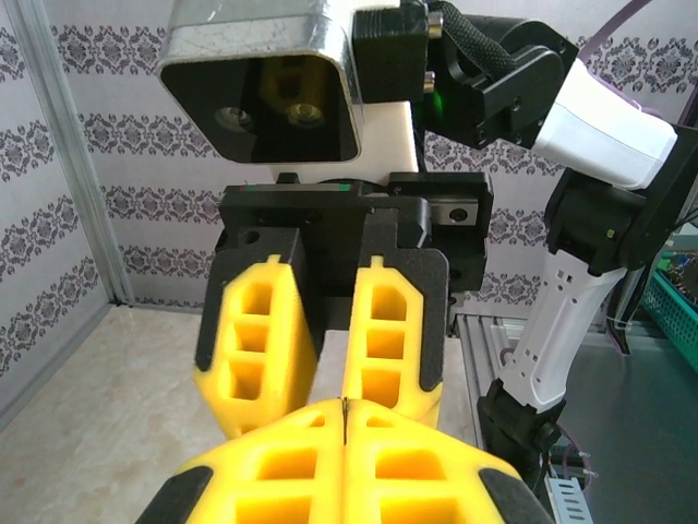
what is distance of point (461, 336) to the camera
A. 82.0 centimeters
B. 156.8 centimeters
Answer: A
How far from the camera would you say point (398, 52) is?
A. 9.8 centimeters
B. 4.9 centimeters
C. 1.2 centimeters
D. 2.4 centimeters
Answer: A
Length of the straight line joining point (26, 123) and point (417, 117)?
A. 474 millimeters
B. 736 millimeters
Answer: B
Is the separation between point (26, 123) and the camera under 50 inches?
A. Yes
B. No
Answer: A
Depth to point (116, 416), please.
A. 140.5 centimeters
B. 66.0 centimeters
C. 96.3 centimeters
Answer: B
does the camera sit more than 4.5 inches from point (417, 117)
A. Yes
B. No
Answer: A
